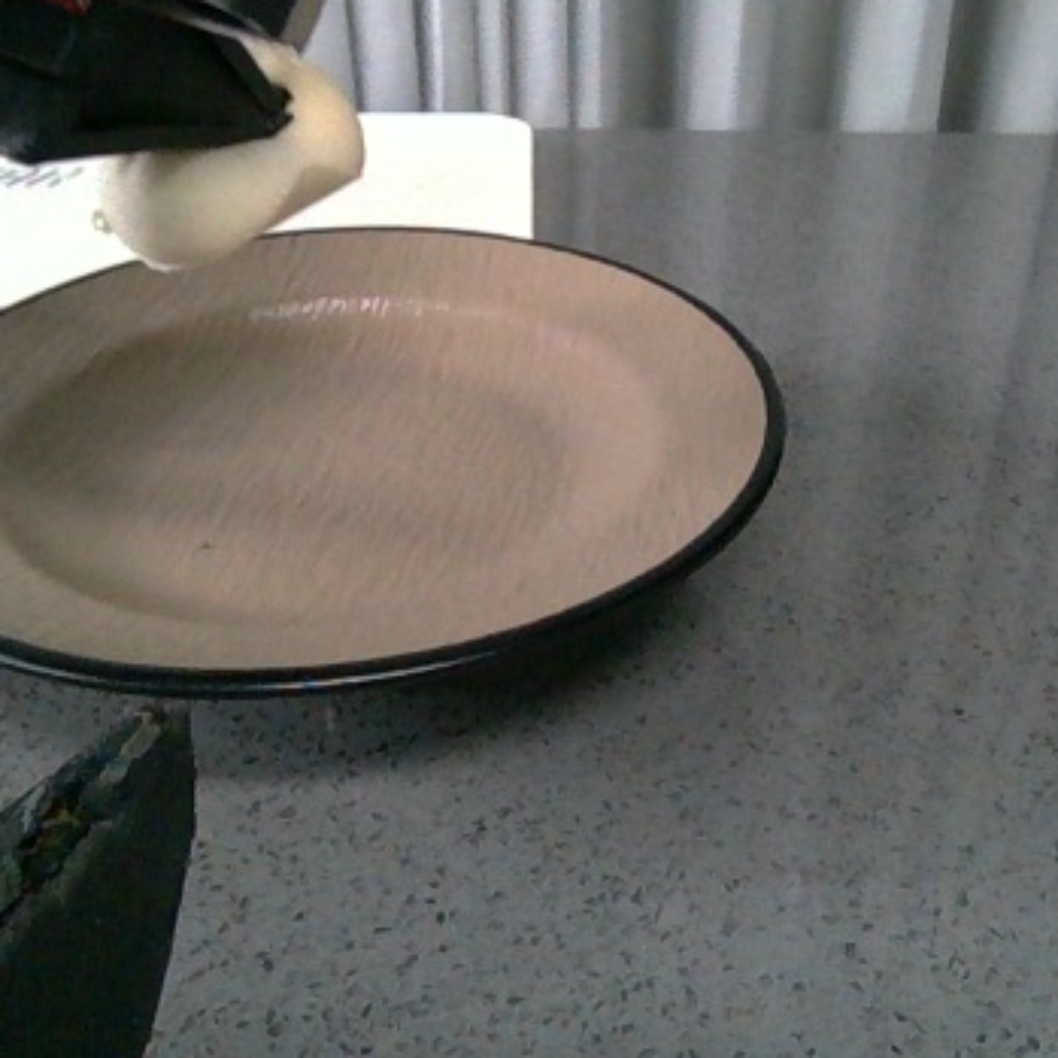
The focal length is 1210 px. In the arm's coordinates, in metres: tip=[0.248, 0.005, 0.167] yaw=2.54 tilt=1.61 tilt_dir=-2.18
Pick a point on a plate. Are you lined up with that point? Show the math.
Plate: pixel (325, 459)
Where the gripper would land if lowered straight down: below the image
Offset right in the image: about -0.075 m
Offset up in the image: about 0.218 m
Image right, in the arm's axes = (cos(yaw), sin(yaw)) = (cos(2.54), sin(2.54)) = (-0.824, 0.566)
Image up, in the arm's axes = (-sin(yaw), cos(yaw)) = (-0.566, -0.824)
Move = offset right * image right + offset up * image up = -0.075 * (-0.824, 0.566) + 0.218 * (-0.566, -0.824) = (-0.062, -0.222) m
Goal = tip + move = (0.248, 0.005) + (-0.062, -0.222) = (0.186, -0.217) m
Distance to move = sqrt((-0.062)^2 + (-0.222)^2) = 0.230 m
Lined up (within 0.02 m)? 0.230 >= 0.02, so no
